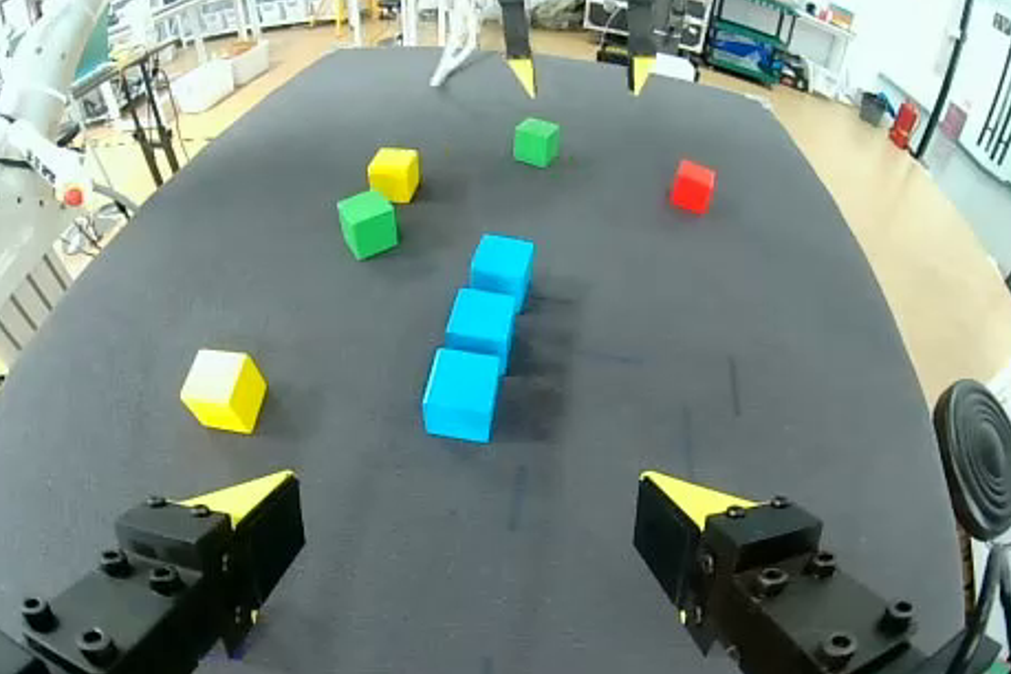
1. Which side of the green cube @ (x=366, y=212), left or right, should a spoon go if it must sit between the green cube @ (x=366, y=212) and the red cube @ (x=694, y=183) in the picture?
Options: right | left
right
2. If a depth image from this camera shows near things brighter, would the yellow cube @ (x=223, y=388) appear brighter than the red cube @ (x=694, y=183)?
Options: yes | no
yes
3. Would the yellow cube @ (x=223, y=388) need a longer hook than the red cube @ (x=694, y=183) to pull it in to the camera?
Options: no | yes
no
4. After an up-down flip of the picture, where would the red cube @ (x=694, y=183) sit relative to the light blue cube @ (x=463, y=382): right or left?
Options: left | right
right
5. If the yellow cube @ (x=223, y=388) were pushed straight away from the light blue cube @ (x=463, y=382), which way would it move from the camera's view, left or right?
Options: left | right
left
